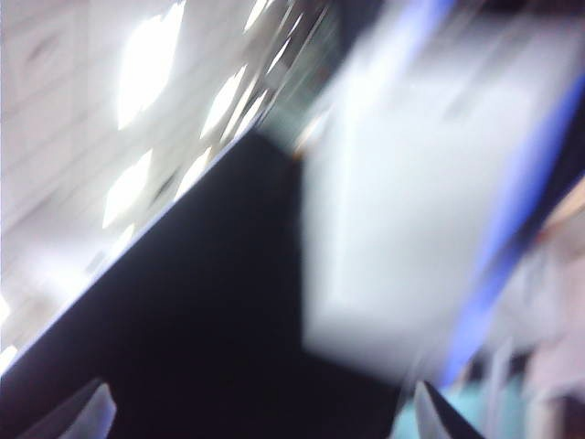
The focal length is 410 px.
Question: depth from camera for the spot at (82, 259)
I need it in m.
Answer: 3.06

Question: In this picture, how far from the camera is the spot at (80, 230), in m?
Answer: 3.17

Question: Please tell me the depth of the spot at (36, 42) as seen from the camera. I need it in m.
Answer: 2.07

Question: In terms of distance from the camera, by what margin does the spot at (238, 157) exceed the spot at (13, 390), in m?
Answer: 0.21

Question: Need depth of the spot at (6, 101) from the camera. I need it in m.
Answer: 2.10

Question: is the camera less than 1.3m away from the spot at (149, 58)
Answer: Nope.

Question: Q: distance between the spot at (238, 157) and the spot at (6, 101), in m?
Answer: 2.20

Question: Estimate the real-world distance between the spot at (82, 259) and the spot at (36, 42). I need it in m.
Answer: 1.56

